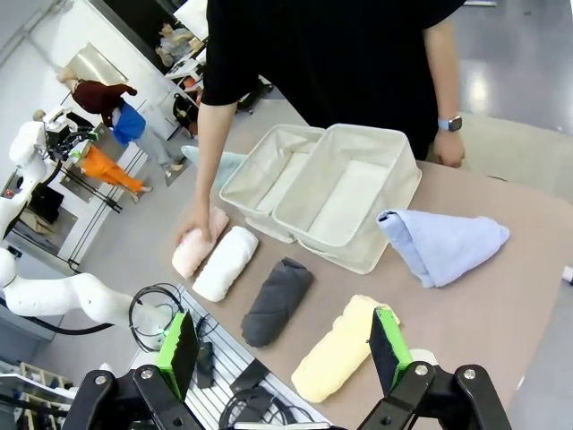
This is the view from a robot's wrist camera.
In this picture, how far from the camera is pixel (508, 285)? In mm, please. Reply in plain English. From the lens, pixel (508, 285) is about 477 mm away.
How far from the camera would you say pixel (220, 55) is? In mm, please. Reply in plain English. The estimated depth of pixel (220, 55) from the camera is 682 mm.
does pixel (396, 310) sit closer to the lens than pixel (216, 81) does yes
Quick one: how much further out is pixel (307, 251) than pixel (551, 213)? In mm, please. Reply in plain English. Behind pixel (551, 213), at a greater camera distance, sits pixel (307, 251), by 366 mm.
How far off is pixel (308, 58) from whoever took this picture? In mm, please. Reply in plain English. The range from the camera to pixel (308, 58) is 615 mm.
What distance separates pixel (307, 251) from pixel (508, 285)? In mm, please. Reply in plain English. The estimated distance from pixel (508, 285) to pixel (307, 251) is 487 mm.
